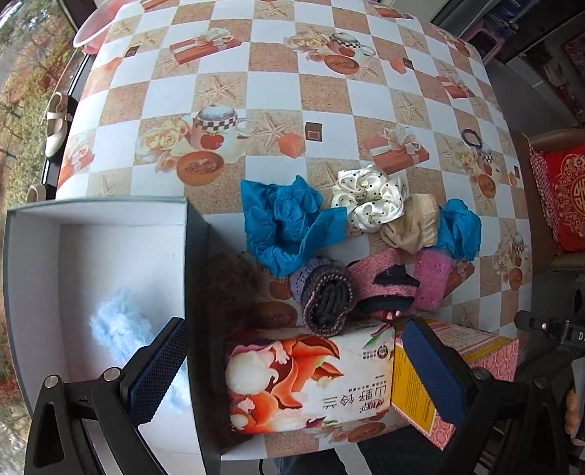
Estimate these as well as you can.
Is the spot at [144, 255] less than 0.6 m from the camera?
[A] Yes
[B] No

[A] Yes

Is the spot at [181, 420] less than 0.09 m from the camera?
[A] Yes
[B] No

[B] No

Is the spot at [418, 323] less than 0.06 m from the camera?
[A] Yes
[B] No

[B] No

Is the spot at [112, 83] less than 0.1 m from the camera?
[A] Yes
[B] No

[B] No

